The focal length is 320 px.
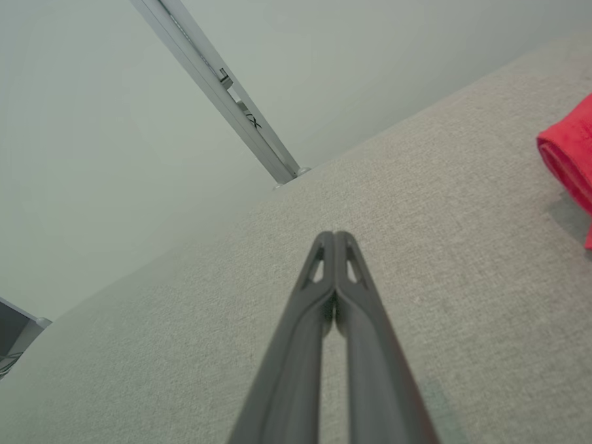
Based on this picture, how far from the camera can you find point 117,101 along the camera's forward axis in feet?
2.242

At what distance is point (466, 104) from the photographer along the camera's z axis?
318 mm

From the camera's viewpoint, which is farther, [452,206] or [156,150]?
[156,150]

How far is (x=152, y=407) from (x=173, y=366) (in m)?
0.032

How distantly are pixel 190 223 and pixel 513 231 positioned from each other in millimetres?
781

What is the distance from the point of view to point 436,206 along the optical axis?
227 millimetres

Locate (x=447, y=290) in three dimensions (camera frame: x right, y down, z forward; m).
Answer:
(0.087, 0.039, 0.175)

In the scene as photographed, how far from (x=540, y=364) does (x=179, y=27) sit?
0.709 metres

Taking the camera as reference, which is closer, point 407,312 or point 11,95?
point 407,312

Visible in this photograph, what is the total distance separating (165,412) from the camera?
0.798 feet

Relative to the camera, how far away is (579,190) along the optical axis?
0.137 m

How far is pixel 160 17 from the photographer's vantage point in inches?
23.24

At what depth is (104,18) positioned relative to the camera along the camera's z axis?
60.1 centimetres

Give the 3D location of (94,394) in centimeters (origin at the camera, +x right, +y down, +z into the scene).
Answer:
(-18.8, 16.2, 32.0)

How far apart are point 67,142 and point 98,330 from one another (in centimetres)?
49.9

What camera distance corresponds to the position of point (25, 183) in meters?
0.816

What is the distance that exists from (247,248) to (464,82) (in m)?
0.551

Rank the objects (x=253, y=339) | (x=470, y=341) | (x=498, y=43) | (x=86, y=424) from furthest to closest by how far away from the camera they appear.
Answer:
(x=498, y=43)
(x=86, y=424)
(x=253, y=339)
(x=470, y=341)

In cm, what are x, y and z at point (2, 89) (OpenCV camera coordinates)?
(-57.7, -26.3, 68.7)

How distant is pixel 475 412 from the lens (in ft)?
0.428

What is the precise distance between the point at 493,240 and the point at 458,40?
550 mm

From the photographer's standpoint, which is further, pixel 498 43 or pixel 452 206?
pixel 498 43

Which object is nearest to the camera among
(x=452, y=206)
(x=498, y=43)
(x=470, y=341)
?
(x=470, y=341)
